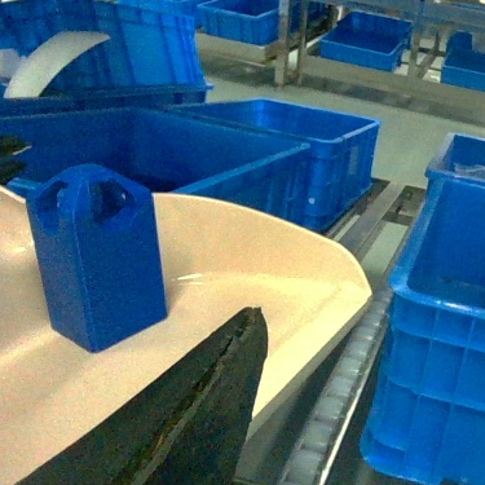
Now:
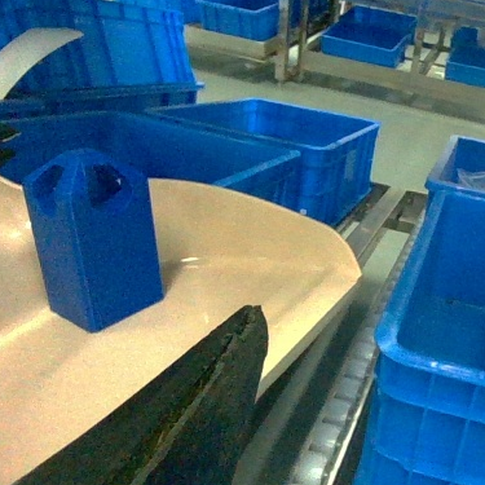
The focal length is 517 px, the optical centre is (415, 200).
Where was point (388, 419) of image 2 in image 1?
[400, 352]
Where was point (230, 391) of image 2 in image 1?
on the gripper
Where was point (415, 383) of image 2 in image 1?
[423, 319]
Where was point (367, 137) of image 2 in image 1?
[369, 135]
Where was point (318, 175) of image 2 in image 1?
[326, 166]
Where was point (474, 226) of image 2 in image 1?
[469, 211]
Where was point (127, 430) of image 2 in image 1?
on the gripper
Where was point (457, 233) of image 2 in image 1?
[454, 217]
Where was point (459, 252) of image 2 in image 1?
[457, 235]
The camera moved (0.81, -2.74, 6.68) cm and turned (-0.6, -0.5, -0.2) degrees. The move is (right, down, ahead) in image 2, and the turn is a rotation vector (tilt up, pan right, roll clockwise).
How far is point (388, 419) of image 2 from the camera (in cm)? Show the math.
Same point in image 1: (400, 352)
Lens distortion: small
Corrected for the turn = (400, 352) rotated by (0.6, 0.5, 0.2) degrees = (404, 346)
Parallax in y = 346 − 419 = -73 px
Pixels from centre = 346 − 200 = 146 px
Depth = (focal length × move down − pixels from centre × move ahead) ÷ parallax = (517 × (-2.74) − 146 × 6.68) ÷ (-73) = (-1416.58 − 975.28) ÷ (-73) = -2391.86 ÷ (-73) = 32.8 cm
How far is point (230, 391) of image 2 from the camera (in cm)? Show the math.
Same point in image 1: it moves with the camera, so can't triangulate
Depth ≈ 8.5 cm
